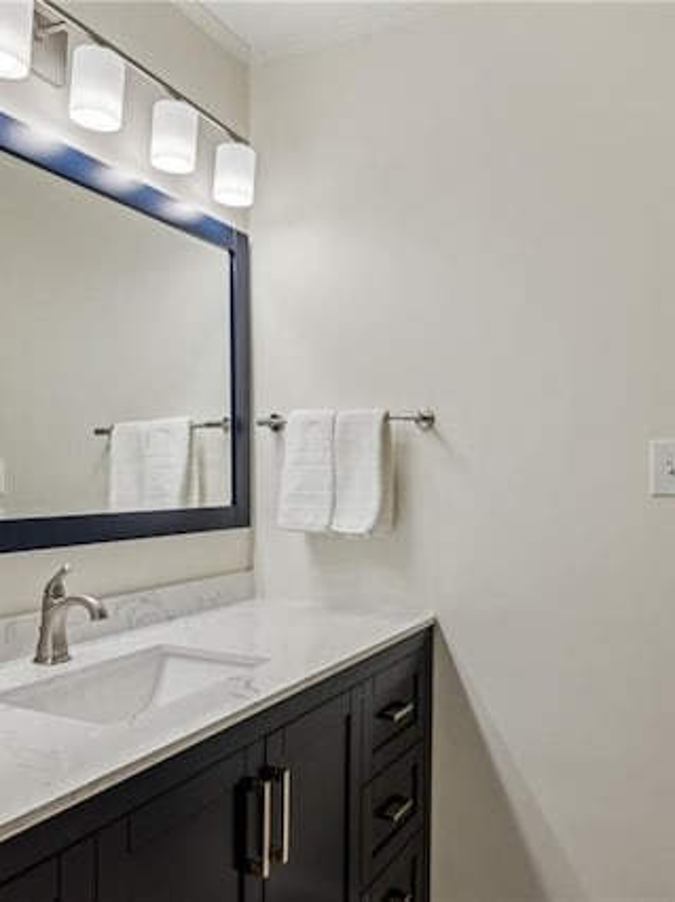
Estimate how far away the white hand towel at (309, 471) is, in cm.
185.9
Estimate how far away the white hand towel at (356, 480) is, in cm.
180.2
